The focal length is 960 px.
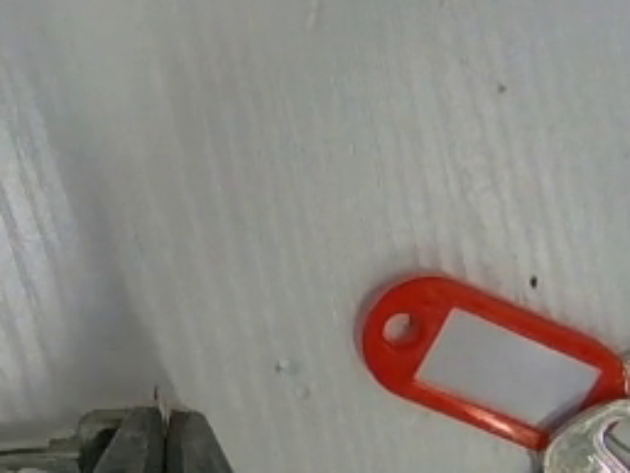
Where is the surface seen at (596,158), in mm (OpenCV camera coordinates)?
(45, -12, 165)

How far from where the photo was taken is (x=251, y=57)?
0.502ft

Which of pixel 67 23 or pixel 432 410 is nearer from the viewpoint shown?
pixel 67 23

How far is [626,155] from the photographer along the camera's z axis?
165mm

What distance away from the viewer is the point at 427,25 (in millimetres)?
156

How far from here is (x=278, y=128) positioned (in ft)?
0.512

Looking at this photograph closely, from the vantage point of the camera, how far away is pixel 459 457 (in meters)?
0.172

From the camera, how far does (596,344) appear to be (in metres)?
0.168

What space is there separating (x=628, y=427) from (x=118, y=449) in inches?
3.73

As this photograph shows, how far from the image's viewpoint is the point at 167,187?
15.5 centimetres

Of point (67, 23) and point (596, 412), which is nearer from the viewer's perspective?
point (67, 23)

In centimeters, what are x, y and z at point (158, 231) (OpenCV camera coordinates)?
(-2.6, -0.1, 15.6)

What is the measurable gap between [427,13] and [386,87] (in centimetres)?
1.3

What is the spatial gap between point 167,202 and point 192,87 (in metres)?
0.019

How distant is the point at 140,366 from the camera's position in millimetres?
160

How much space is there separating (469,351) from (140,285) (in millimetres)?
57

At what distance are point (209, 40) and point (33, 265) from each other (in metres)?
0.046

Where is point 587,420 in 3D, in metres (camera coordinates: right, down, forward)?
(0.046, 0.031, 0.168)

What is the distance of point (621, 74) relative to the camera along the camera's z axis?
16.3 centimetres
